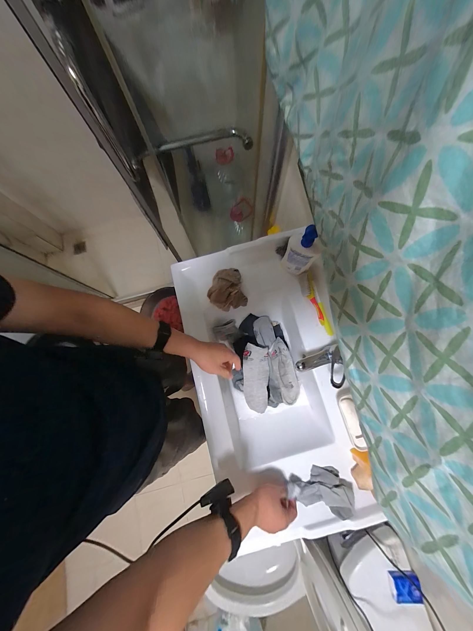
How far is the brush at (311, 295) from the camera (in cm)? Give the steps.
Edges: (304, 272), (322, 325)
True size across the view: about 17.7 cm
Size in the image = sqrt((322 - 304)^2 + (325 - 272)^2) = 56 px
Focal length: about 200 px
Distance = focal length * true size / size in the image = 200 * 17.7 / 56 = 63.2 cm
